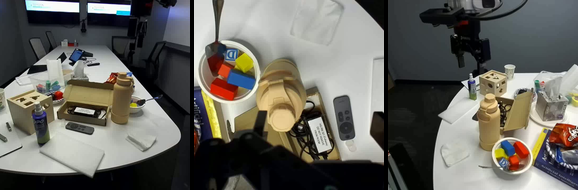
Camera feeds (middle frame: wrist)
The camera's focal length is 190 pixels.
[INFO] the metal spoon at (217, 26) z-depth (m): 0.38
[INFO] which farther the spot at pixel (228, 137) vs the spot at pixel (357, 11): spot at pixel (228, 137)
[INFO] d_depth(the spot at pixel (224, 111), the spot at pixel (198, 23)) (m): 0.07
